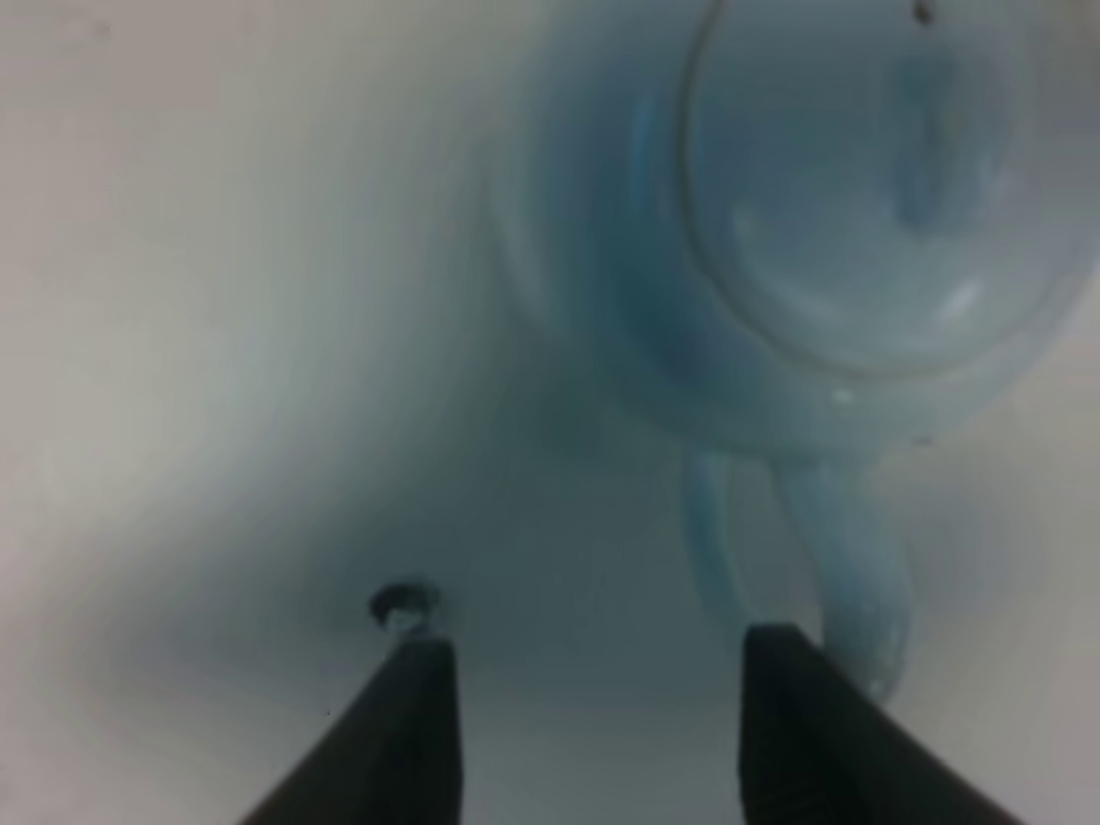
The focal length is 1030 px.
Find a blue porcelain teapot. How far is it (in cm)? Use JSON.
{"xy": [825, 258], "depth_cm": 17.7}
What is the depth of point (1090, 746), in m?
0.21
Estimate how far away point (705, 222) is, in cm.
17.3
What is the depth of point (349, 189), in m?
0.16
